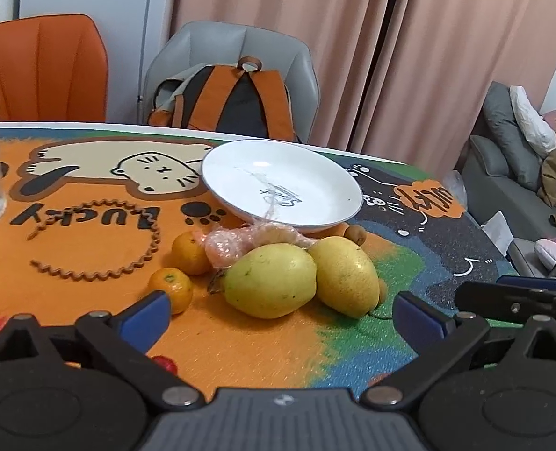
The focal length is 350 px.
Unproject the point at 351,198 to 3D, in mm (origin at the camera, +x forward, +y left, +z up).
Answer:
(443, -95, 35)

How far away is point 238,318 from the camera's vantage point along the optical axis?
0.296 m

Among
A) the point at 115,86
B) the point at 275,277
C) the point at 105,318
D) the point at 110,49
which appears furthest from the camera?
the point at 115,86

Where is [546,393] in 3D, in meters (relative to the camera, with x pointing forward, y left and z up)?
(0.049, -0.055, -0.036)

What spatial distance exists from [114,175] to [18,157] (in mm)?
177

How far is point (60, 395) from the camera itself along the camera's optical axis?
0.175ft

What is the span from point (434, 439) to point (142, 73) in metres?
1.206

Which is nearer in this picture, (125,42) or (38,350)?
(38,350)

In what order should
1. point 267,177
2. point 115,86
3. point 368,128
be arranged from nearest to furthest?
point 267,177
point 115,86
point 368,128

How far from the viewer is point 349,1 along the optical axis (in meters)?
1.363

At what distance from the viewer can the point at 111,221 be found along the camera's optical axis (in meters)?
0.355

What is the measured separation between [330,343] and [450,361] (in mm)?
235

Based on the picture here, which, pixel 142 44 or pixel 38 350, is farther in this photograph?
pixel 142 44

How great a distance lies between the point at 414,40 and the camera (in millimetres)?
1480

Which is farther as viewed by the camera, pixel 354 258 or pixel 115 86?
pixel 115 86

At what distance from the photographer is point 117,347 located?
0.076 metres

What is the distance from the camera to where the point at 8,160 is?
1.293 ft

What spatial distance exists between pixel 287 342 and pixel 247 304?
0.050m

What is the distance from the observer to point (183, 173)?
463 mm

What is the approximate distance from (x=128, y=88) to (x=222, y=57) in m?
0.378

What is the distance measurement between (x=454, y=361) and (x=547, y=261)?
1.264m

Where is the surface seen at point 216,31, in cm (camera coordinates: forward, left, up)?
(86.6, 17.6, 55.0)

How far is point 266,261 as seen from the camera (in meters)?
0.278
